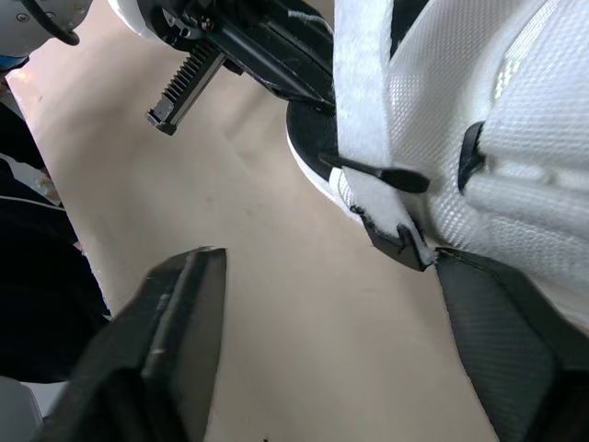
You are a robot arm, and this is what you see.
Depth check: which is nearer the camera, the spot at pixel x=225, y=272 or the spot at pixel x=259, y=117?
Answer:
Comparing the spot at pixel x=225, y=272 and the spot at pixel x=259, y=117, the smaller distance from the camera belongs to the spot at pixel x=225, y=272.
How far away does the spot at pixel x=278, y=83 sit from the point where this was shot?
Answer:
The spot at pixel x=278, y=83 is at a depth of 12.8 cm.
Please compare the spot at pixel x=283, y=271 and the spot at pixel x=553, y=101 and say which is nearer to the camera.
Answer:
Comparing the spot at pixel x=283, y=271 and the spot at pixel x=553, y=101, the smaller distance from the camera belongs to the spot at pixel x=553, y=101.
